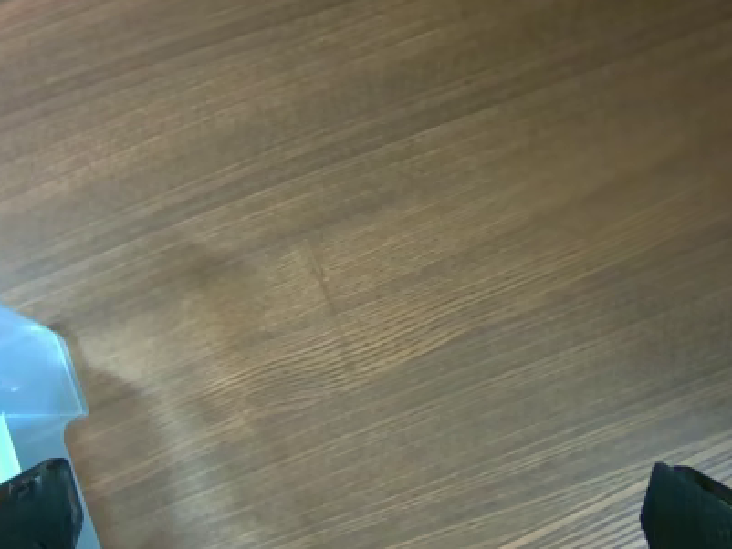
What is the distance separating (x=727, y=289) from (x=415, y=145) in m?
0.222

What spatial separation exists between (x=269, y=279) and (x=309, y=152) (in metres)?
0.095

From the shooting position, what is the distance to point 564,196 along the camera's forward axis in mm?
393

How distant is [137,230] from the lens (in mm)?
410

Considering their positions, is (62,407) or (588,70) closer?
(62,407)

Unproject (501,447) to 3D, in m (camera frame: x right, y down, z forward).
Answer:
(0.081, 0.104, 0.354)

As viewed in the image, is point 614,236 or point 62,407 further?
point 614,236

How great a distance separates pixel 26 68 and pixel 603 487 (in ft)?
1.639

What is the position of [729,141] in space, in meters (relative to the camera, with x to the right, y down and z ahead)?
(0.247, -0.090, 0.394)

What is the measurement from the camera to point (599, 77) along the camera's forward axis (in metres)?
0.415

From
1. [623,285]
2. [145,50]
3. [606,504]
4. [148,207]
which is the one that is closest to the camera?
[606,504]

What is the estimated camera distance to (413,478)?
35.3cm

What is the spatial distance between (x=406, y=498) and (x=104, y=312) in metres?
0.229

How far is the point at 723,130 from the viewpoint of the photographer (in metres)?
0.397

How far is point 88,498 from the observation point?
36.5 cm

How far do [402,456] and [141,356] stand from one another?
0.179 metres

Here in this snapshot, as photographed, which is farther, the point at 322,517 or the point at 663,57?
the point at 663,57

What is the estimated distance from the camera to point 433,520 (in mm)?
346

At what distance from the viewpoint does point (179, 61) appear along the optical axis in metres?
0.443

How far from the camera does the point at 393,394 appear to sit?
367 mm

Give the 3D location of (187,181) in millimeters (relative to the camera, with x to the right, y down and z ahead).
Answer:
(-125, -65, 417)

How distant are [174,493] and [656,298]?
32.3 cm

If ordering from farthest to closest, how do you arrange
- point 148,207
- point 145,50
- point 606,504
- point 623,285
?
1. point 145,50
2. point 148,207
3. point 623,285
4. point 606,504
